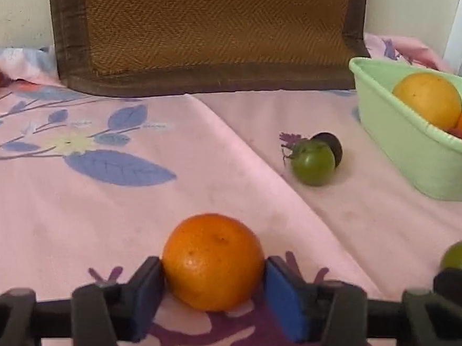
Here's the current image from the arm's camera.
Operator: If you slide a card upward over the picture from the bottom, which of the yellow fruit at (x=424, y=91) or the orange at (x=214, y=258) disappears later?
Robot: the yellow fruit
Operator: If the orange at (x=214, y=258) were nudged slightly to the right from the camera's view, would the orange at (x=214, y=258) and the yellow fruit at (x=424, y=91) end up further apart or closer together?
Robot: closer together
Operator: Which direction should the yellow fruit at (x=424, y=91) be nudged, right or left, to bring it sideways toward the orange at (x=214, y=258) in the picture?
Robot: left
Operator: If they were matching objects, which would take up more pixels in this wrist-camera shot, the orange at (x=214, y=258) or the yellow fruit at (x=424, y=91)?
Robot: the orange
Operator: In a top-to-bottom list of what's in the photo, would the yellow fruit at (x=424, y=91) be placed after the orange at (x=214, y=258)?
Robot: no
